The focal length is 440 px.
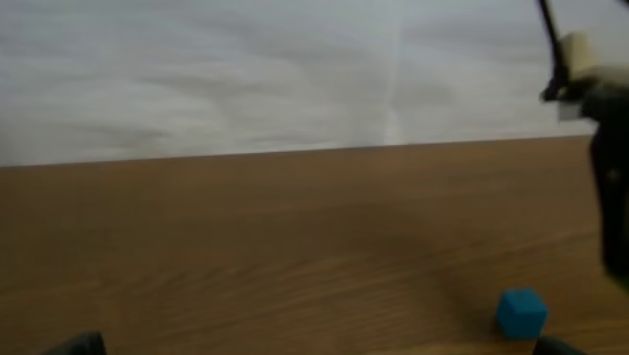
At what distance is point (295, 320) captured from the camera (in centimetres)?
35.0

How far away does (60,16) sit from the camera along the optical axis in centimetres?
52.1

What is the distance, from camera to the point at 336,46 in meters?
0.604

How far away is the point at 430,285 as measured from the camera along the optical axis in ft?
1.292

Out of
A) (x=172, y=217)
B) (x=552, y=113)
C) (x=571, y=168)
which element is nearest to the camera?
(x=172, y=217)

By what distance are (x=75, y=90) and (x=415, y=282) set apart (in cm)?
47.6

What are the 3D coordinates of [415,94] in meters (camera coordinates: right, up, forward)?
(0.151, 0.123, 0.659)

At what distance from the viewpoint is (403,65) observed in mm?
635

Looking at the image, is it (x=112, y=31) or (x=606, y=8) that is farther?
(x=606, y=8)

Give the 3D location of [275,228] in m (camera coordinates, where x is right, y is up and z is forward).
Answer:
(-0.042, -0.055, 0.472)

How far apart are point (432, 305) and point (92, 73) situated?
48.6 centimetres

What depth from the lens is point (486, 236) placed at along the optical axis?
0.470 metres

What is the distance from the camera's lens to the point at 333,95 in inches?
24.98

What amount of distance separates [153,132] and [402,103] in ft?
1.180

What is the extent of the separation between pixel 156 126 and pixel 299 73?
0.685ft

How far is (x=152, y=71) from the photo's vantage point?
56.9 centimetres

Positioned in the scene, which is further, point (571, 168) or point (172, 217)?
point (571, 168)

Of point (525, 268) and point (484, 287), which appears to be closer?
point (484, 287)

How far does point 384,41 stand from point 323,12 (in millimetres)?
94

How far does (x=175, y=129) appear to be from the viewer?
1.997 ft

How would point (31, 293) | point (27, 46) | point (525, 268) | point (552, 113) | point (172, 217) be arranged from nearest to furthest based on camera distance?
point (31, 293) < point (525, 268) < point (172, 217) < point (27, 46) < point (552, 113)

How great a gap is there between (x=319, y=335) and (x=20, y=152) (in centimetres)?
48.7

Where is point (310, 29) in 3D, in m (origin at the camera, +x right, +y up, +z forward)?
(-0.005, 0.194, 0.587)
